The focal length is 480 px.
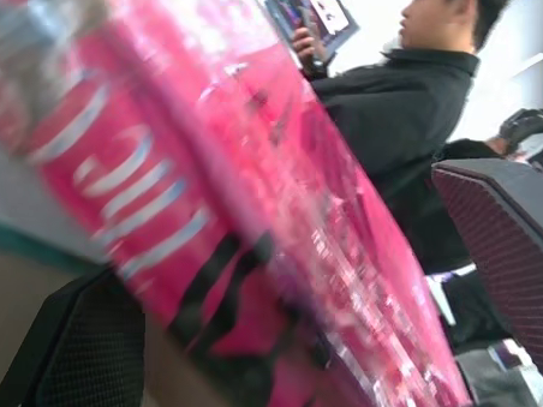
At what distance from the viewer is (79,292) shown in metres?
0.081

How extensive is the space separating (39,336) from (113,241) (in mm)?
21

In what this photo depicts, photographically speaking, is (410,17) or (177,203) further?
(410,17)

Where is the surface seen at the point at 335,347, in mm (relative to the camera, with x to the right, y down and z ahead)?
(11, 24, 80)

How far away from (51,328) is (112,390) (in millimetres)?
15

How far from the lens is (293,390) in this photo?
80 millimetres

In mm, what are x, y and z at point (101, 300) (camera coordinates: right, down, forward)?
(-31, 18, 84)

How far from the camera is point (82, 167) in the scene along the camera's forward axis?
0.068 metres

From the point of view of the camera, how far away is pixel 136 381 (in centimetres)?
8.5

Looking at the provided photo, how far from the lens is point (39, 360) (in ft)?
0.229

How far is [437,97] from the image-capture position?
94.6 centimetres

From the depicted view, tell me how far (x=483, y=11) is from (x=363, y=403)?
3.491 ft

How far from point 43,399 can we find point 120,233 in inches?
1.04

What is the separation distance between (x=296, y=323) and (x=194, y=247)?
0.021 metres

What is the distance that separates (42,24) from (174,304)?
48 mm

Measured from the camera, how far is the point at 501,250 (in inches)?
3.25

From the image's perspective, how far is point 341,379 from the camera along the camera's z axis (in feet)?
0.264

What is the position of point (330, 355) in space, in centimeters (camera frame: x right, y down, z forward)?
(1.0, 2.5, 8.0)

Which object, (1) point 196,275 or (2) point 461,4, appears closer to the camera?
(1) point 196,275

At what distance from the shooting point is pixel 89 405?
7.4 centimetres
